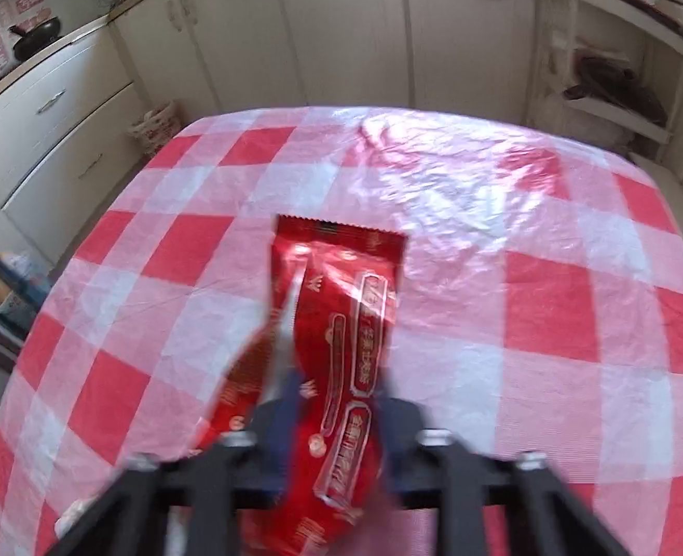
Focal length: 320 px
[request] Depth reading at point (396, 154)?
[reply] Looks like 0.216 m.
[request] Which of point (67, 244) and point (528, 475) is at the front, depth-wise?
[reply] It's point (528, 475).
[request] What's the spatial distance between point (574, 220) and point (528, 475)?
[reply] Roughly 0.169 m.
